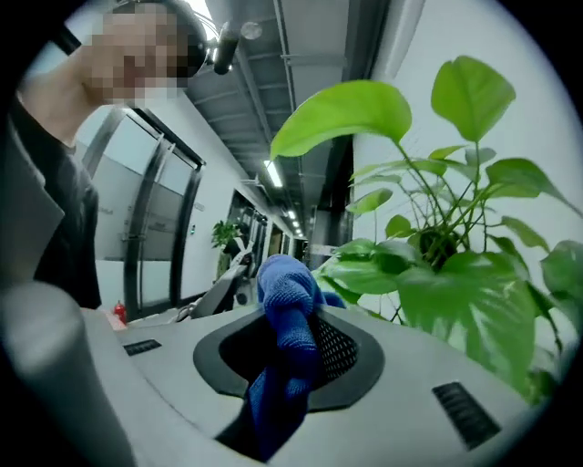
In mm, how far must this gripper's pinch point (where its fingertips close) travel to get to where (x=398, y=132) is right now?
226

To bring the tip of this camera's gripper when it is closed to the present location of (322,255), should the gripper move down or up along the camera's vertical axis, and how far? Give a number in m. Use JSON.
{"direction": "down", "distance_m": 0.561}

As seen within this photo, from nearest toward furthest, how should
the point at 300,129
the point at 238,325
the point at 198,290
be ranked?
the point at 238,325 → the point at 300,129 → the point at 198,290

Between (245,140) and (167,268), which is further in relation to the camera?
(245,140)

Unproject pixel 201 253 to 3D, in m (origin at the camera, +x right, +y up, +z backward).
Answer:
(-1.973, -0.428, -2.687)

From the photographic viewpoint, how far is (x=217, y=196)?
9.825 feet

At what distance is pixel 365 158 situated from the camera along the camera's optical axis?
5.050 feet

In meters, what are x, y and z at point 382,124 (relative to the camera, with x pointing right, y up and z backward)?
(0.106, 0.129, -0.121)

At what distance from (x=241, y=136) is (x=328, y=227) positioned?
10.296 ft

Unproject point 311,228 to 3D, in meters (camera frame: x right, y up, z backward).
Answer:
(0.567, 0.144, -3.918)

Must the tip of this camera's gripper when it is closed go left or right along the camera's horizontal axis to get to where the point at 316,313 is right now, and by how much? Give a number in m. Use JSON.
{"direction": "right", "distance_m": 0.023}

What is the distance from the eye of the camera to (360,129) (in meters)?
0.14

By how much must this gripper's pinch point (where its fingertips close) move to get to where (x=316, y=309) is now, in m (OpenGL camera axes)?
(0.024, 0.000, 0.019)

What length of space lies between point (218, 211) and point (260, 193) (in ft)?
7.09

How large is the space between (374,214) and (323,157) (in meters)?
1.91

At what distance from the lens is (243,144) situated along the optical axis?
2.84 m

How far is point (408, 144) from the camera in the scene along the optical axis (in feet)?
2.23

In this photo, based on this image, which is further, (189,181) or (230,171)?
(230,171)

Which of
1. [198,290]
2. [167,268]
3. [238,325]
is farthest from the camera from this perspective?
[198,290]

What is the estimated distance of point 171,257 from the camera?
2021 mm

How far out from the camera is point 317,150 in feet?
7.79

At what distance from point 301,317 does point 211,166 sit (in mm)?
3480

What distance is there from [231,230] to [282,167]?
209.2 cm

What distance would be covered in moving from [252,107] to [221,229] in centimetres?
246.1

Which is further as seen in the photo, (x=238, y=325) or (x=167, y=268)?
(x=167, y=268)

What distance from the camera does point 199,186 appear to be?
240.5cm

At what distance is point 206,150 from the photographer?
2.37 meters
